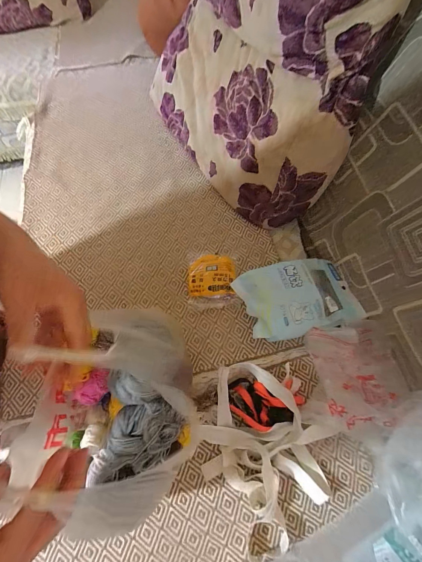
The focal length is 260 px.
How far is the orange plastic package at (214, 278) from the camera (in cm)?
58.9
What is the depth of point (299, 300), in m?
0.507
